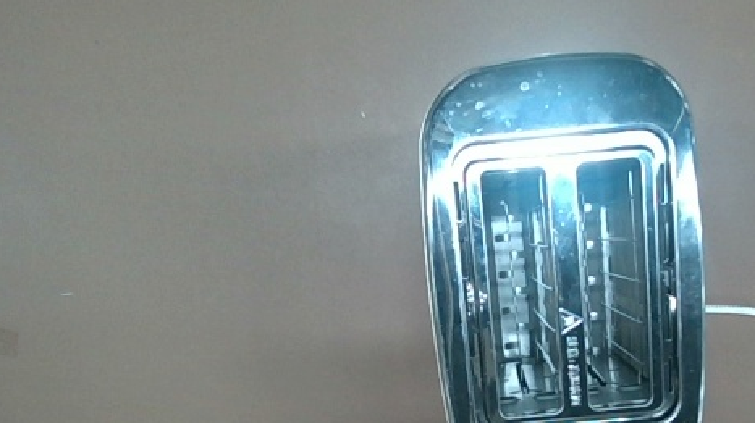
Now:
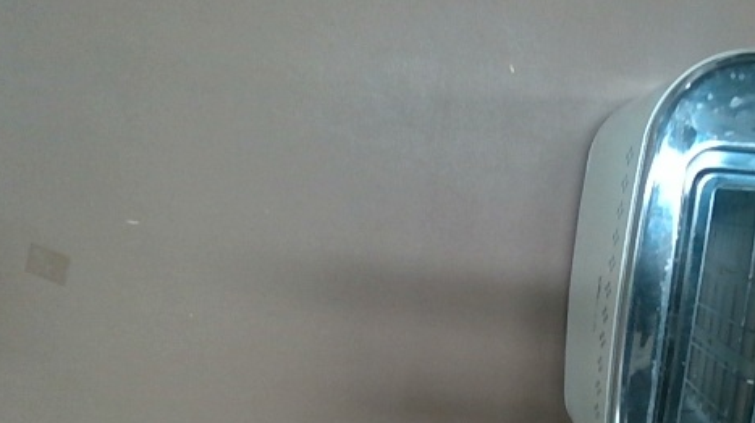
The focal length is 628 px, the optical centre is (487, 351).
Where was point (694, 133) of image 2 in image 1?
[451, 134]
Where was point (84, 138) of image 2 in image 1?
[17, 229]
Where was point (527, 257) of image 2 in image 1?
[407, 271]
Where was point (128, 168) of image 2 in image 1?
[57, 249]
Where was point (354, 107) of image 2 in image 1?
[237, 167]
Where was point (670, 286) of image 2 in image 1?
[460, 260]
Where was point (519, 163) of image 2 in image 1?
[385, 192]
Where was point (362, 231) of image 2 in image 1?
[262, 271]
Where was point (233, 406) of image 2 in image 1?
out of view
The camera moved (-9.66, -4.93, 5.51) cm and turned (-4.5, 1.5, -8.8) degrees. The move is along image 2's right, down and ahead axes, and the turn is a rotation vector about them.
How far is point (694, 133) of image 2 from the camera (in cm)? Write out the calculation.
Match in image 1: (451, 134)
Lens distortion: small
With the camera's turn undone = (451, 134) rotated by (4.5, -1.5, 8.8) degrees = (472, 73)
Disparity in x = 472 - 694 = -222 px
Pixels from centre = 472 - 487 = -15 px
Depth = (focal length × move right - pixels from centre × move ahead) / disparity = (628 × (-9.66) - (-15) × 5.51) / (-222) = (-6066.48 - (-82.65)) / (-222) = -5983.83 / (-222) = 27.0 cm
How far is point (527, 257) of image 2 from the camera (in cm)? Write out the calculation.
Match in image 1: (407, 271)
Lens distortion: small
With the camera's turn undone = (407, 271) rotated by (4.5, -1.5, 8.8) degrees = (406, 207)
Disparity in x = 406 - 527 = -121 px
Pixels from centre = 406 - 487 = -81 px
Depth = (focal length × move right - pixels from centre × move ahead) / disparity = (628 × (-9.66) - (-81) × 5.51) / (-121) = (-6066.48 - (-446.31)) / (-121) = -5620.17 / (-121) = 46.4 cm
